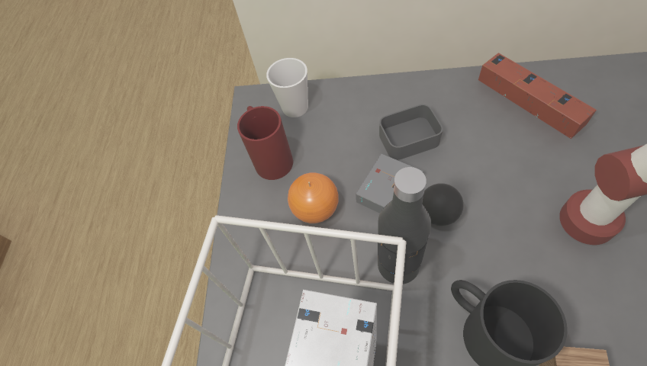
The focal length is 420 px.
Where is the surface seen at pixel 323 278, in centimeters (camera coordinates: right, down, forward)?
(-0.1, 13.5, 58.8)

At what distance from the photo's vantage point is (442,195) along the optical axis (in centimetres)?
57.6

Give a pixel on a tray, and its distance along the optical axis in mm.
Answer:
(410, 131), 710 mm

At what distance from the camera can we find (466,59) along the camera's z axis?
102.5 centimetres

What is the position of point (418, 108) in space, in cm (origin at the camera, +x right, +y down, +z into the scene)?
(16.0, -12.5, 70.2)

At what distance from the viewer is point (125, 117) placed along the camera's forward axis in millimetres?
1984

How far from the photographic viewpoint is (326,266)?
0.606m

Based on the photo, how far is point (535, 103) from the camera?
68.3 centimetres

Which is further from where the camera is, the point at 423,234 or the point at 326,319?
the point at 423,234

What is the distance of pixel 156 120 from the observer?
1.955m

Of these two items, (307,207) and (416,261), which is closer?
(416,261)

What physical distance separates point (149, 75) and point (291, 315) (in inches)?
74.79

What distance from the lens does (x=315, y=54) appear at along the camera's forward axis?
1.006 m

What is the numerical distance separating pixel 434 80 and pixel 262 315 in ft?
1.663

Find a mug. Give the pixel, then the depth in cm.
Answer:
(512, 324), 53.6 cm

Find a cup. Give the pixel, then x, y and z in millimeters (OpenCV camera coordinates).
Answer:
[293, 94], at (-50, -148, 696)

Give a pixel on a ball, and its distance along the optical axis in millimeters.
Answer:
(442, 203), 573 millimeters

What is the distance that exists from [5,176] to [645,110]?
2.290m

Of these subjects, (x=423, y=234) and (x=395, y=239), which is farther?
(x=423, y=234)

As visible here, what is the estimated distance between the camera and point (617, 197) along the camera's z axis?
18.91 inches

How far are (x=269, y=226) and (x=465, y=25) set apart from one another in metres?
0.733
